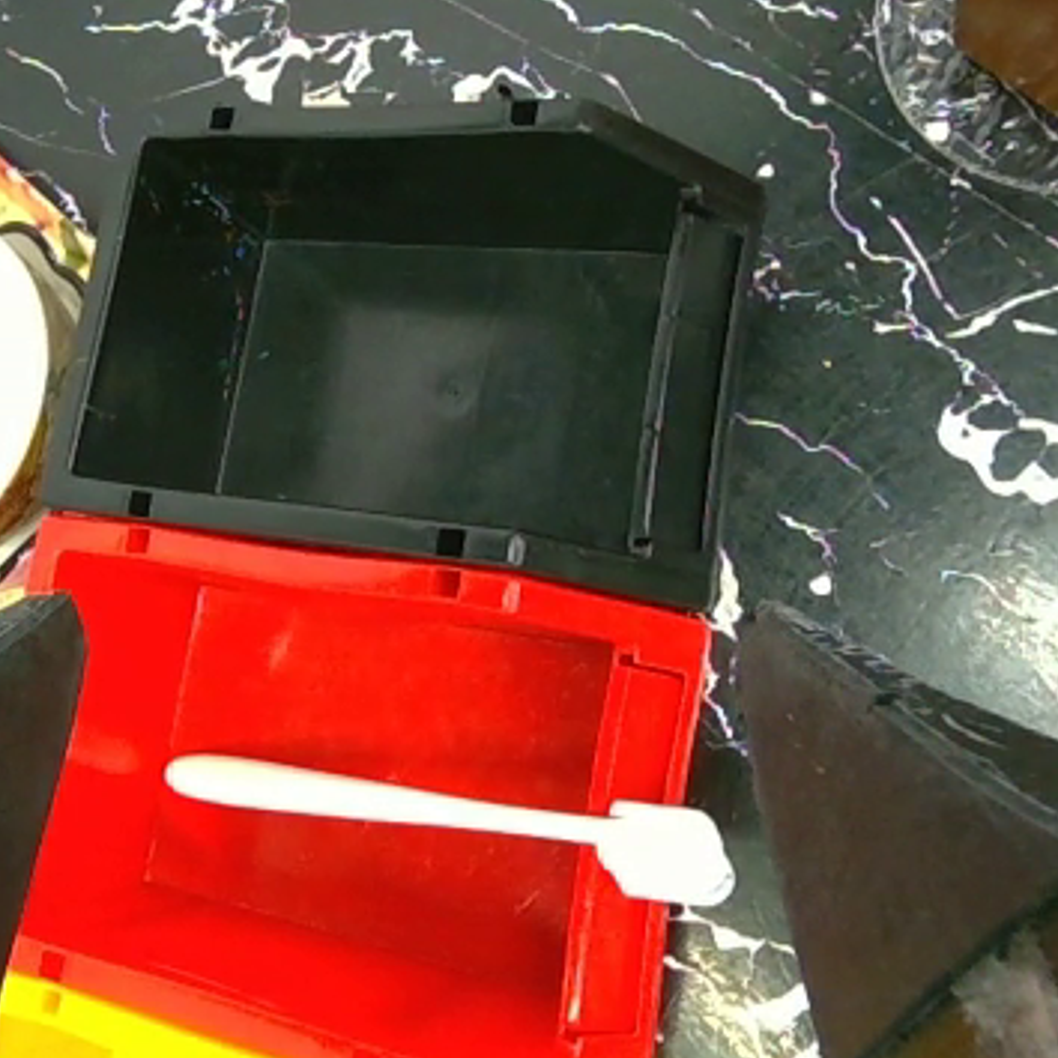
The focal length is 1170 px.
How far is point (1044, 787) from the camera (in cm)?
8.5
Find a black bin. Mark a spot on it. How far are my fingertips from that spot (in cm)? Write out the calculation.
Where the fingertips would meet: pixel (401, 625), depth ≈ 14.9 cm
Black bin: pixel (384, 330), depth ≈ 38.4 cm
Forward = object depth − fingertip depth = 38.4 − 14.9 = 23.5 cm
Right of the fingertips ≈ -0.9 cm
Down from the fingertips ≈ -6.7 cm
Straight-line distance = √(forward² + right² + down²) = √(23.5² + (-0.9)² + (-6.7)²) = 24.5 cm
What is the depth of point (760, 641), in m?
0.14
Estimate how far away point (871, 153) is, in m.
0.34
